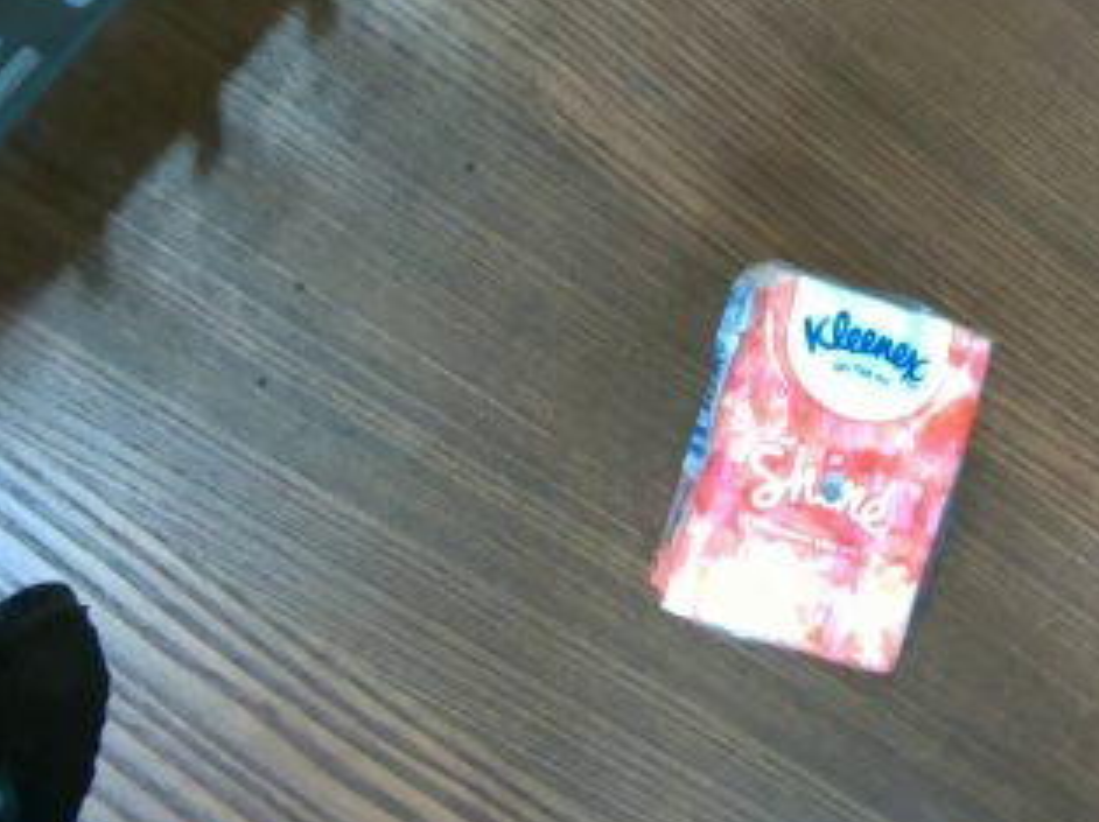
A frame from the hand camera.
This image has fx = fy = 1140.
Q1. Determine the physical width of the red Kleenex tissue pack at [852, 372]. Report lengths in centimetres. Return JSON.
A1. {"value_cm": 5.4}

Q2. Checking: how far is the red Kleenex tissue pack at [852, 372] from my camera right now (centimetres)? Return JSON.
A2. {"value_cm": 23.6}

